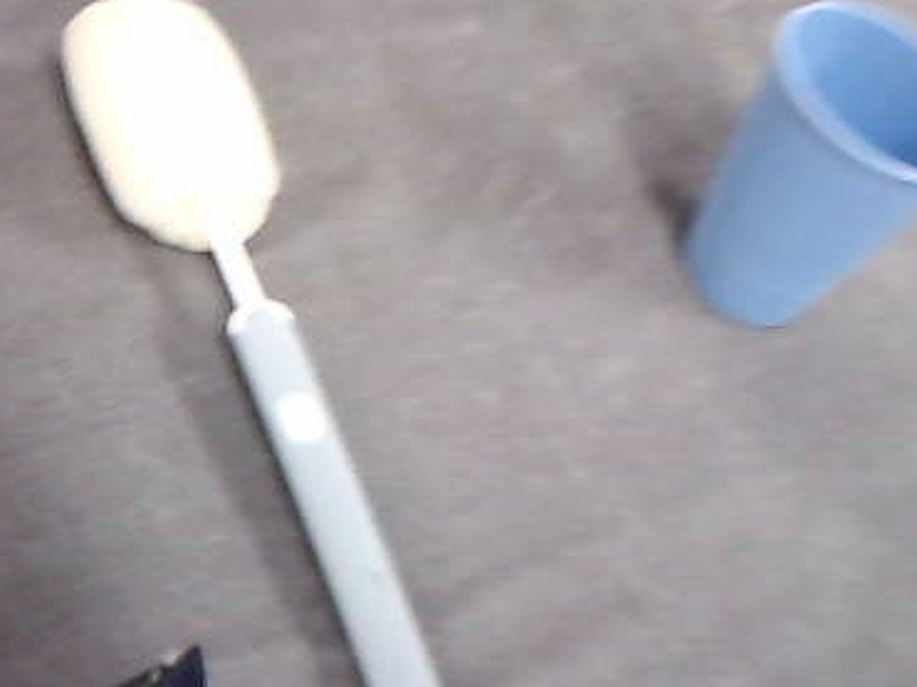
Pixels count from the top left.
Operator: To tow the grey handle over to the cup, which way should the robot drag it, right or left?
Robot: Right
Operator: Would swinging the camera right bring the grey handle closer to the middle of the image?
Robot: No
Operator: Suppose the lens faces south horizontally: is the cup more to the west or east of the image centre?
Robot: West
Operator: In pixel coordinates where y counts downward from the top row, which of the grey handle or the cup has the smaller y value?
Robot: The cup
